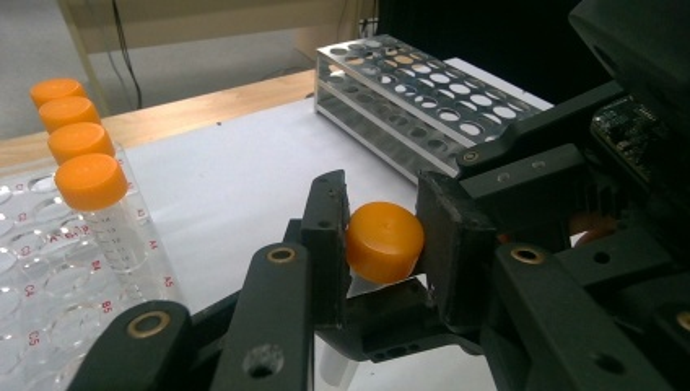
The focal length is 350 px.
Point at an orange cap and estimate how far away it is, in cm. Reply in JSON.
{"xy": [384, 235], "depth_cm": 9.3}
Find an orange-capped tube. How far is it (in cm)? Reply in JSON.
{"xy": [67, 109], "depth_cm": 15.4}
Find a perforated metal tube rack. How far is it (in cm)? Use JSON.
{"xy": [415, 109], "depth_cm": 28.5}
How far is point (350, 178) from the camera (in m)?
0.326
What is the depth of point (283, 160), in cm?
33.6
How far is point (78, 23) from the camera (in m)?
1.158
